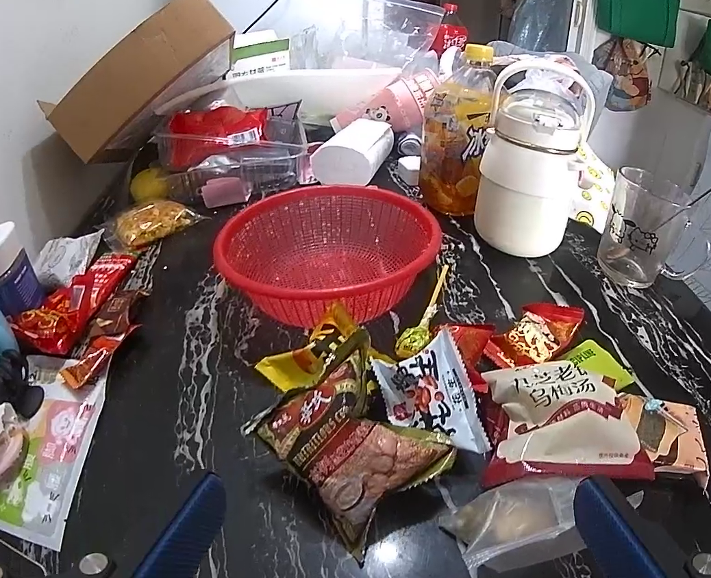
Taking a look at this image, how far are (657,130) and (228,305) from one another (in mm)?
2365

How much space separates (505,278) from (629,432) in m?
0.213

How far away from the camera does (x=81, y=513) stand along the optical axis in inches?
7.67

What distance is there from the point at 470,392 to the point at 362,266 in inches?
7.49

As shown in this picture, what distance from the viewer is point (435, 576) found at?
17.3 centimetres

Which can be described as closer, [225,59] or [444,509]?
[444,509]

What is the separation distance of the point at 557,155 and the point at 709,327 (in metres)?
0.242

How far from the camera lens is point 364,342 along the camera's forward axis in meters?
0.224

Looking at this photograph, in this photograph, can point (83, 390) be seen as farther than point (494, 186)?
No

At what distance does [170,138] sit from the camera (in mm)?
467

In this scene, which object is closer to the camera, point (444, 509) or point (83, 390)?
point (444, 509)

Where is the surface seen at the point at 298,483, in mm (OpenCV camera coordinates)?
(-35, 109, 220)

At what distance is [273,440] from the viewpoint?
20.2 cm

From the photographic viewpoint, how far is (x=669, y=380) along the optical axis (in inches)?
10.59

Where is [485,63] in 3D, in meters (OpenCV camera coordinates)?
(0.128, -0.244, 0.385)

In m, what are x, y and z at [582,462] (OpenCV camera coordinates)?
(0.115, 0.086, 0.178)

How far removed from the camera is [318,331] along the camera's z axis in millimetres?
261

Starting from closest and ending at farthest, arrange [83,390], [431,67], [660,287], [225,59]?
[83,390], [660,287], [225,59], [431,67]

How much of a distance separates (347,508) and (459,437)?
7.4 centimetres

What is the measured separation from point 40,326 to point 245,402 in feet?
0.694

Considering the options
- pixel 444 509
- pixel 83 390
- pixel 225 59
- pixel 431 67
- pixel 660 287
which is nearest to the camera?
pixel 444 509

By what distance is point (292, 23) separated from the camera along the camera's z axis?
91.0cm

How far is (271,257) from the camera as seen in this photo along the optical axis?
38.6cm
